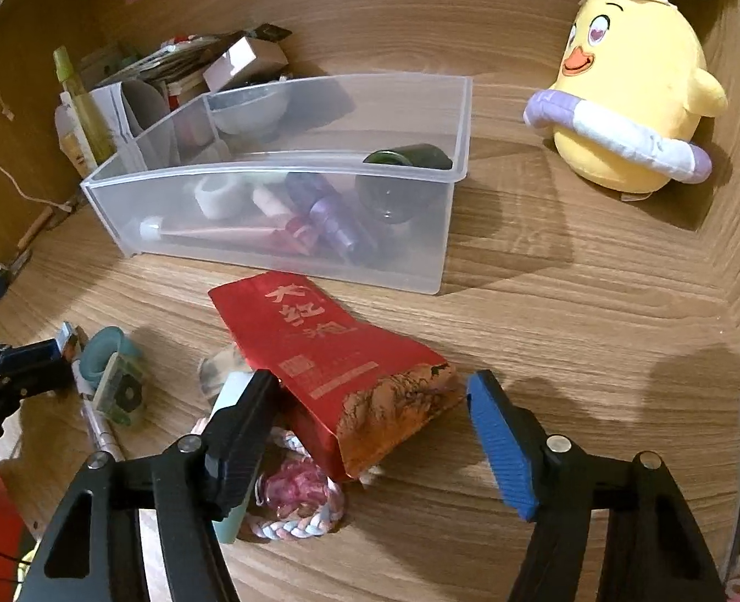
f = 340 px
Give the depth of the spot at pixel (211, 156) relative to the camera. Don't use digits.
thirty centimetres
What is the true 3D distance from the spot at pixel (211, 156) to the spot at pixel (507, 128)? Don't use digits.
thirty-one centimetres
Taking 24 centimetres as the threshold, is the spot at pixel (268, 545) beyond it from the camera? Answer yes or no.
no
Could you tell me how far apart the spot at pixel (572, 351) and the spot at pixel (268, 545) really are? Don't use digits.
sixteen centimetres
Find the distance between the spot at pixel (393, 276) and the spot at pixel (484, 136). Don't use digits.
twenty-two centimetres
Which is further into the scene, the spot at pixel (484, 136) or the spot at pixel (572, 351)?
the spot at pixel (484, 136)
